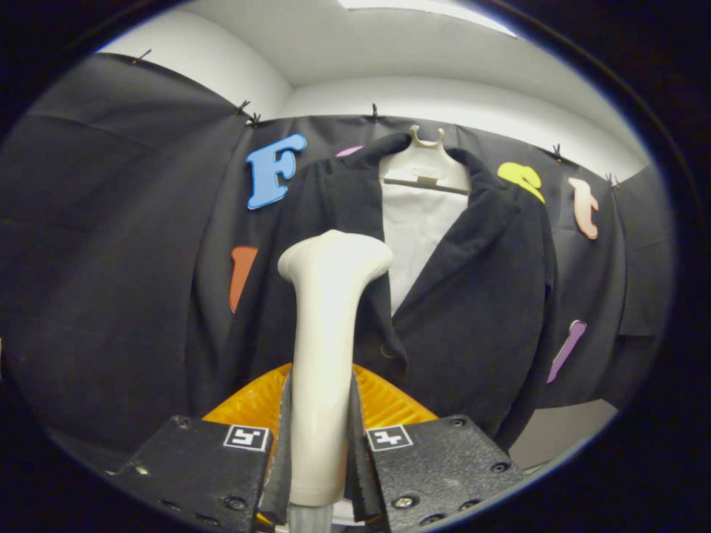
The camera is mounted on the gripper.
Give the 3D distance separating the spot at pixel 168,254 and the jacket @ 436,296. Don't guess: give 'can't see it' if it isn't shown.
=> approx. 78.3cm
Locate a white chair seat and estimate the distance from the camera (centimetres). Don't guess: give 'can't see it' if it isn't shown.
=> can't see it
distance camera the garment steamer
Don't guess: give 'can't see it' if it isn't shown.
=> approx. 12.1cm
